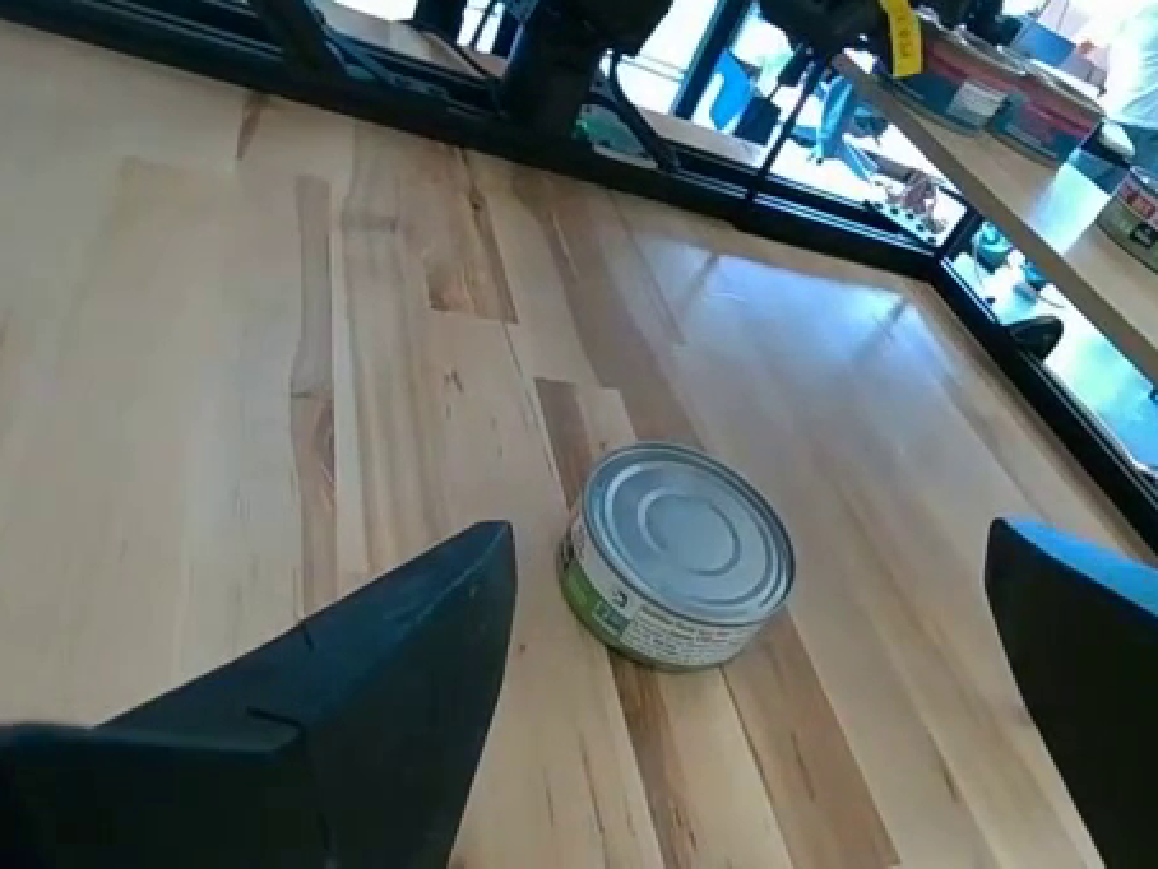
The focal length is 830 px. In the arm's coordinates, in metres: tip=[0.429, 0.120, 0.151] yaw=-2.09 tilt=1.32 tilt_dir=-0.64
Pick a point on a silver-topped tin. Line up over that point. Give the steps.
Silver-topped tin: at (674, 556)
Where the gripper would land: below the picture
Gap right in the picture ~ 0.041 m
Gap up in the picture ~ 0.127 m
Picture right, in the arm's axes = (cos(yaw), sin(yaw)) = (cos(-2.09), sin(-2.09)) = (-0.496, -0.868)
Picture up, in the arm's axes = (-sin(yaw), cos(yaw)) = (0.868, -0.496)
Move = gap right * picture right + gap up * picture up = 0.041 * (-0.496, -0.868) + 0.127 * (0.868, -0.496) = (0.090, -0.099) m
New position = tip + move = (0.429, 0.120) + (0.090, -0.099) = (0.519, 0.021) m
Length of the move = sqrt(0.090**2 + (-0.099)**2) = 0.134 m
Lined up before moving (within 0.02 m)? 0.134 >= 0.02, so no
